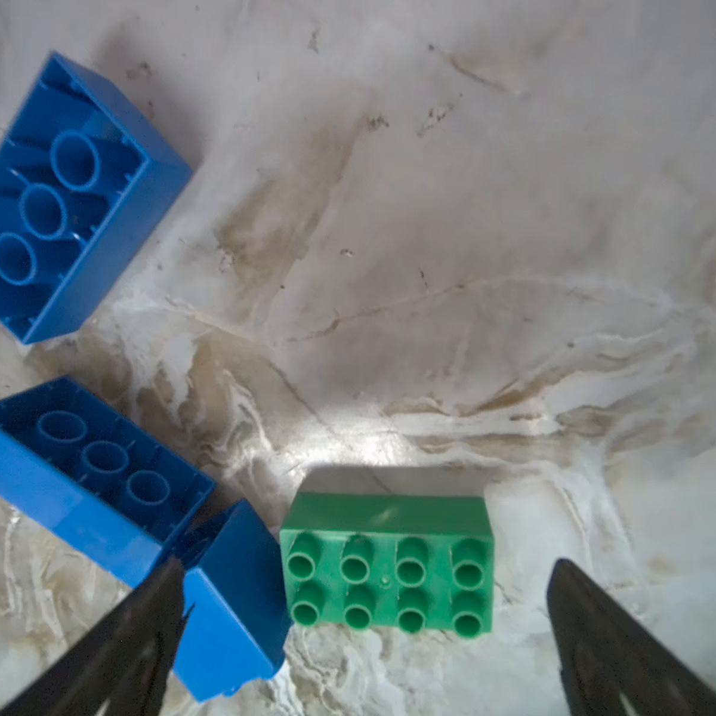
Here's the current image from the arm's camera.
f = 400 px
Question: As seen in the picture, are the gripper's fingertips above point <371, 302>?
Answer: No.

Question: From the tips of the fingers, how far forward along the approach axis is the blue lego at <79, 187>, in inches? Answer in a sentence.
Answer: Projected onto the approach axis, the distance from the fingertips to the blue lego at <79, 187> comes to 1.9 inches.

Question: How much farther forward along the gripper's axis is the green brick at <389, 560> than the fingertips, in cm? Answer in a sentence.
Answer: The gripper's remaining advance to be level with the green brick at <389, 560> is 1.9 centimetres.

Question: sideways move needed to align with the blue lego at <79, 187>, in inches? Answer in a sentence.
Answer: Laterally, the blue lego at <79, 187> lies away from the gripper tips by 2.8 inches left.

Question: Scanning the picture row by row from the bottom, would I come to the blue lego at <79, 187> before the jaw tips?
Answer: No.

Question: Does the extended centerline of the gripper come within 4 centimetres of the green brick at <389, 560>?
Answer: Yes

